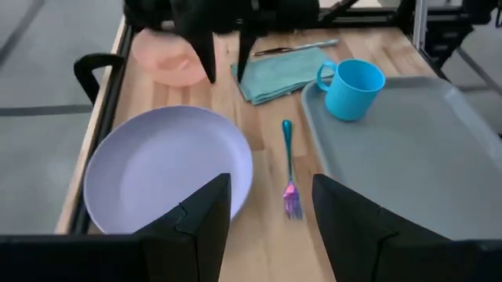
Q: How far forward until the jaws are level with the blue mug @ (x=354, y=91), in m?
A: 0.342 metres.
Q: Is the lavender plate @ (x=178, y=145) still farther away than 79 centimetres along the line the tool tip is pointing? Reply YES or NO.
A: NO
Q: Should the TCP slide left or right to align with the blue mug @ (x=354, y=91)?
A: The blue mug @ (x=354, y=91)? right.
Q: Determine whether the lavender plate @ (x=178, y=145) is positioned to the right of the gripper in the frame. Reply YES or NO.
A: NO
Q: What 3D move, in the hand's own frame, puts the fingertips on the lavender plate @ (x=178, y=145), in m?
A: Move 0.144 metres left, 0.102 metres down and 0.327 metres forward.
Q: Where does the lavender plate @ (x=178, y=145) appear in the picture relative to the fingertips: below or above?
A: In the picture, the lavender plate @ (x=178, y=145) is above the fingertips.
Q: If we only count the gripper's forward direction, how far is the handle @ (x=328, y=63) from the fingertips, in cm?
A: About 41.3 centimetres along the axis.
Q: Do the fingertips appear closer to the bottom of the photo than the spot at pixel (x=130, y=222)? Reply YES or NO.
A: NO.
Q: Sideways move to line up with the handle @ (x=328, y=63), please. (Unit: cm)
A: Looks like 13.3 centimetres right.
